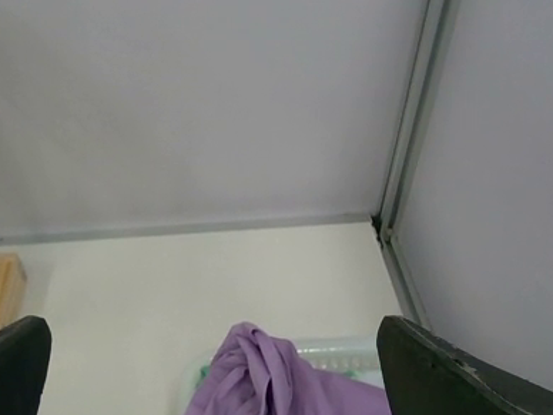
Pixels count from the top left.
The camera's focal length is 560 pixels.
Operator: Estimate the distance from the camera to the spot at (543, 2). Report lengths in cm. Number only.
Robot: 47.8
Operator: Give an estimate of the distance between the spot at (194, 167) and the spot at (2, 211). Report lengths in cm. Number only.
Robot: 28.3
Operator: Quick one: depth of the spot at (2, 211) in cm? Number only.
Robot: 76.0
